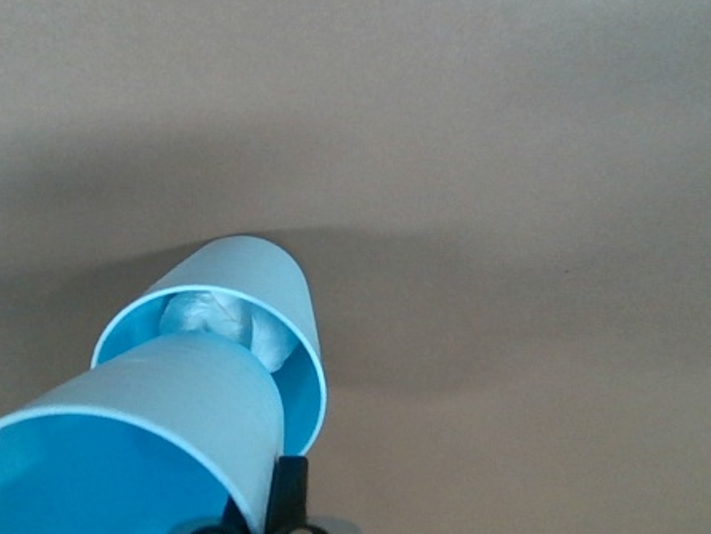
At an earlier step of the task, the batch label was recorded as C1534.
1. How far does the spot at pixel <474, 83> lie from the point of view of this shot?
0.244 m
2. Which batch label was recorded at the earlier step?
The recorded batch label was C1534.
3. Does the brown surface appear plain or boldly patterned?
Plain
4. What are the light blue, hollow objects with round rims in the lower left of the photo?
Cups
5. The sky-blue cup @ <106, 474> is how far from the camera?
0.167 m
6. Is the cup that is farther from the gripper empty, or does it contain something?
It contains something
